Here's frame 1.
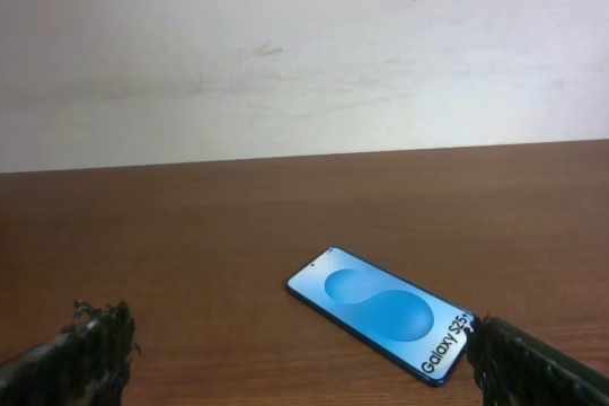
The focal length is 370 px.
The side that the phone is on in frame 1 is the right.
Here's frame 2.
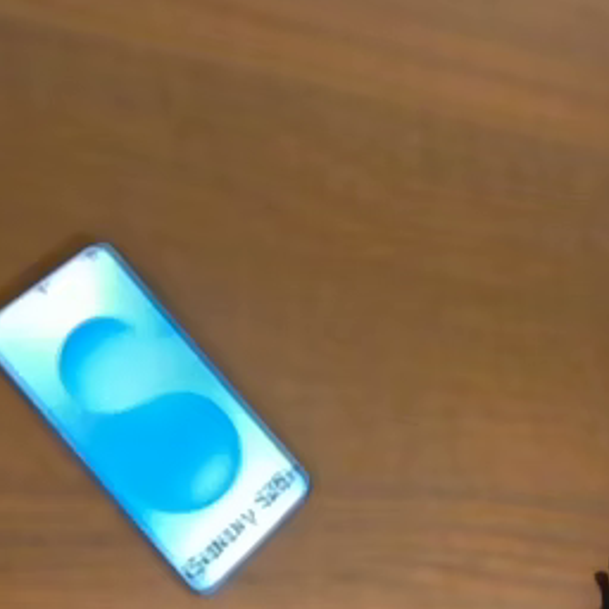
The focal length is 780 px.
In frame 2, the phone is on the left.
